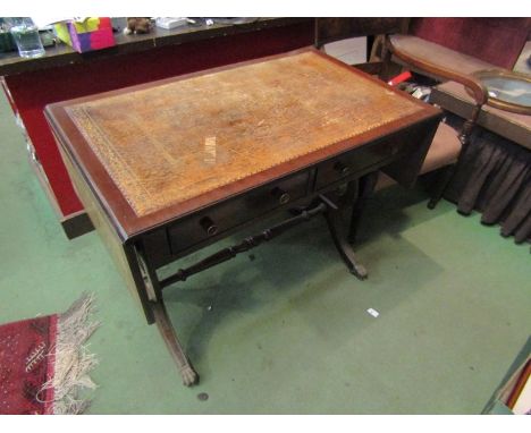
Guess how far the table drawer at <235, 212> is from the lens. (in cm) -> 110 cm
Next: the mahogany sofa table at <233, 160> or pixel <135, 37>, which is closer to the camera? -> the mahogany sofa table at <233, 160>
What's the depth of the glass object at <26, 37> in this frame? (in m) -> 1.39 m
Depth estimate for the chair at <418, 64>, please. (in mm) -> 1691 mm
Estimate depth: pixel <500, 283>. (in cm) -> 172 cm
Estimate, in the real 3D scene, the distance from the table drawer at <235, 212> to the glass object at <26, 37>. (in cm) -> 86 cm
